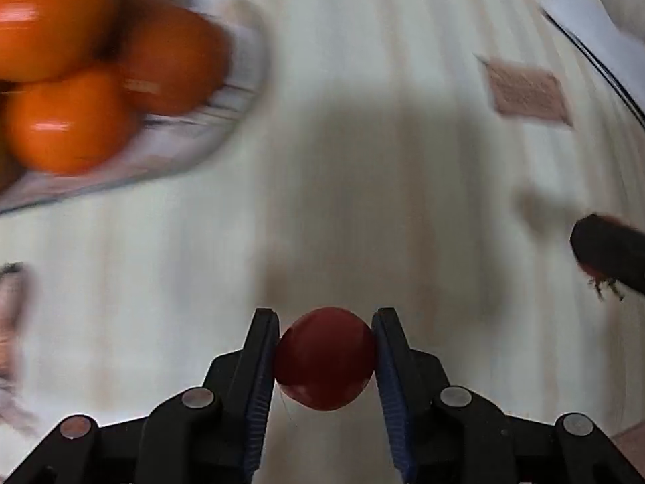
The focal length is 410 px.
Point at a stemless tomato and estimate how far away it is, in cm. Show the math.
Location: (324, 359)
Opposite edges: (283, 333), (368, 384)
Size in the image = √((368 - 283)² + (384 - 333)²) = 99 px
Physical size ≈ 2.8 cm
Depth = focal length · physical size / size in the image = 410 · 2.8 / 99 = 11.6 cm
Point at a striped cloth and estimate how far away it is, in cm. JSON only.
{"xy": [387, 26], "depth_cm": 27.2}
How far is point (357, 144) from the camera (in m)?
0.239
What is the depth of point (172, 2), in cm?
18.7
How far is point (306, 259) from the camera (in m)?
0.214
